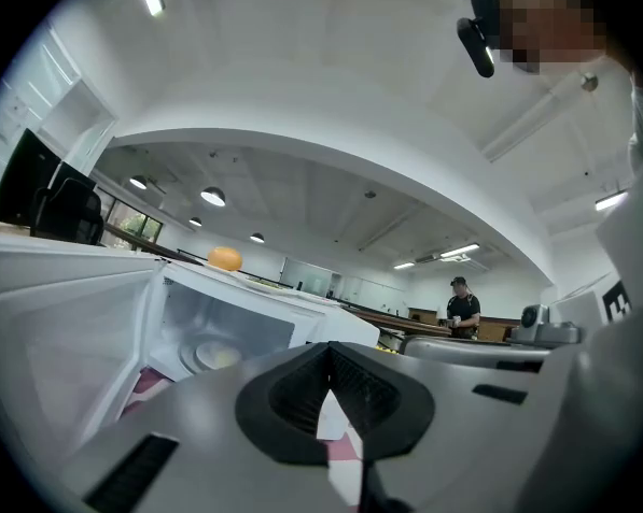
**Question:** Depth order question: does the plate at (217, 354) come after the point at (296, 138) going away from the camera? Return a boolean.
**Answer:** false

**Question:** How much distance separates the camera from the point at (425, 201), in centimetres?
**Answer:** The point at (425, 201) sits about 138.9 centimetres away.

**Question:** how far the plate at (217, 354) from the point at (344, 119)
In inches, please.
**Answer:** Around 73.0 inches.

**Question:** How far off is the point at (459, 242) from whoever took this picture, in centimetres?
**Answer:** About 350.1 centimetres.

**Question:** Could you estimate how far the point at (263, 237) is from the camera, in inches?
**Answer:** 200.9 inches, roughly.

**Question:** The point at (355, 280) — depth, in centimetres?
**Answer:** About 520.0 centimetres from the camera.

